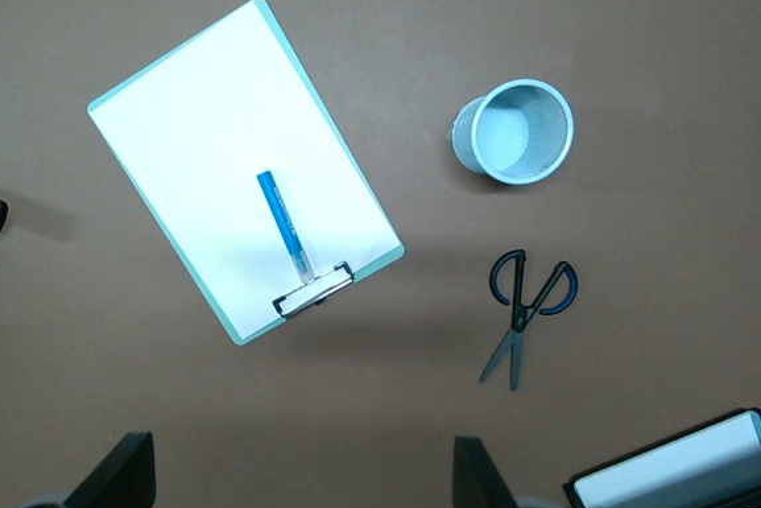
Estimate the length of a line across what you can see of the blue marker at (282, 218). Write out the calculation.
Actual span ≈ 12.9 cm
Edge pixels: (262, 172), (309, 281)
Apparent span = √((309 - 262)² + (281 - 172)²) = 119 px
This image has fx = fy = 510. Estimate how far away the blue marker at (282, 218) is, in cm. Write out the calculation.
Distance = focal length × actual span / apparent span = 510 × 12.9 / 119 = 55.3 cm
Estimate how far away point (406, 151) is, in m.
0.544
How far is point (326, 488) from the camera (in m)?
0.619
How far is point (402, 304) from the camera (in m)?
0.575
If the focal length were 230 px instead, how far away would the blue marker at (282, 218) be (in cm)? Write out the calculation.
Distance = focal length × actual span / apparent span = 230 × 12.9 / 119 = 24.9 cm
